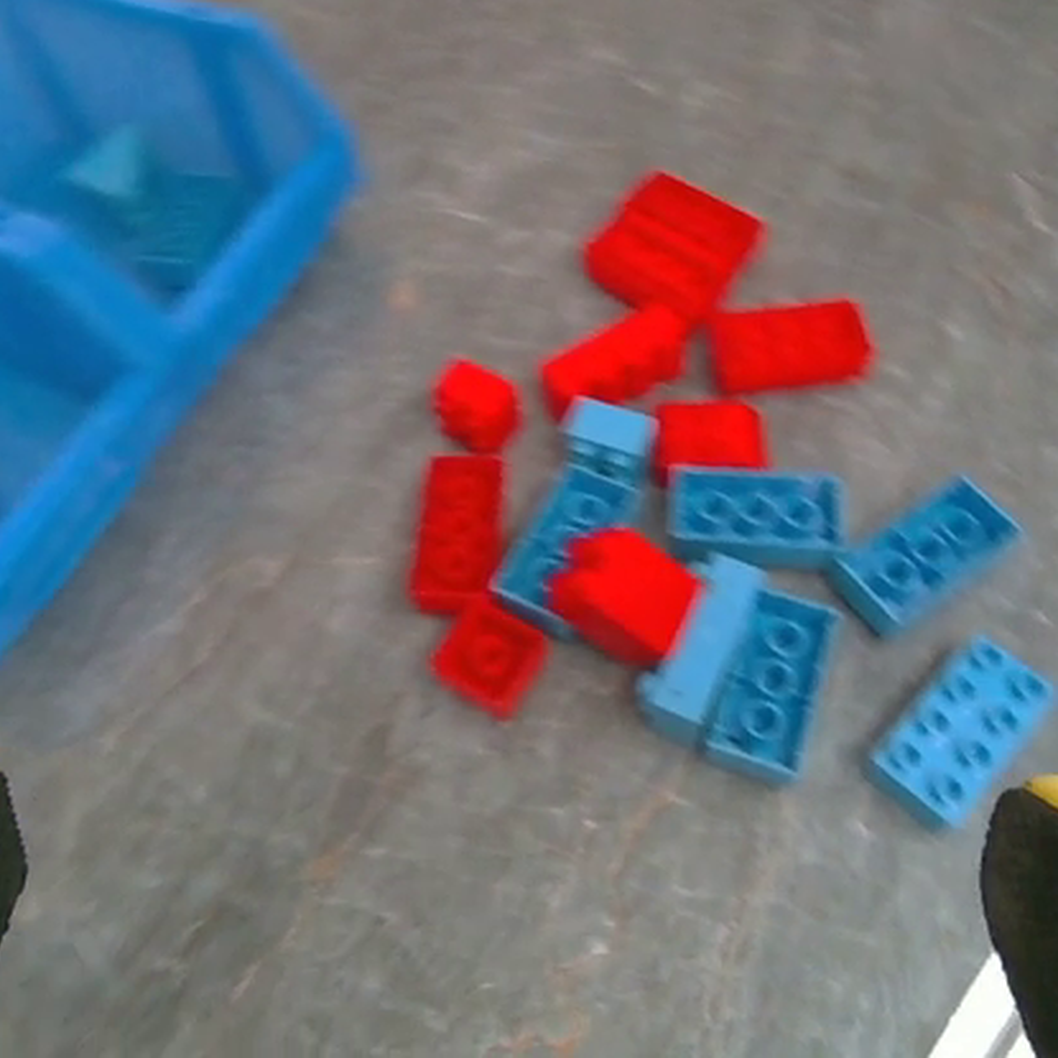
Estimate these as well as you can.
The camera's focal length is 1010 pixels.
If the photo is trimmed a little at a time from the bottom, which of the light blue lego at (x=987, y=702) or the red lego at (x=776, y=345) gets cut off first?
The light blue lego
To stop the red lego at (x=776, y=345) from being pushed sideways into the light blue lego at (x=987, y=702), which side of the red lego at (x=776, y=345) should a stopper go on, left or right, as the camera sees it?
Right
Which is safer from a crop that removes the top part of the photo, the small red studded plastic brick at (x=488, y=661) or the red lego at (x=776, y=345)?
The small red studded plastic brick
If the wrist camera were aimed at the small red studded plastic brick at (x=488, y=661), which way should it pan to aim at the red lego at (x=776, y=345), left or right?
Right
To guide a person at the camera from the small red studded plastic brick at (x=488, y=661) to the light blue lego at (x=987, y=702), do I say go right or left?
Right
